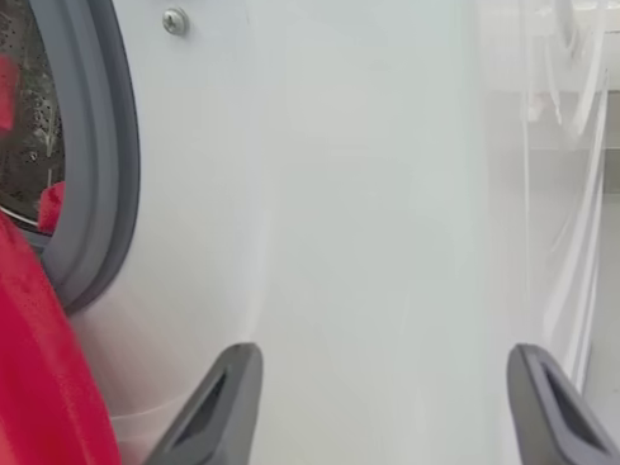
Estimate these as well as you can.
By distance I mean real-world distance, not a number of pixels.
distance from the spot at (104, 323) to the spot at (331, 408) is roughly fourteen centimetres
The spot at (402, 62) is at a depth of sixteen centimetres.
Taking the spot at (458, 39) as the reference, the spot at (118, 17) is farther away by six centimetres.
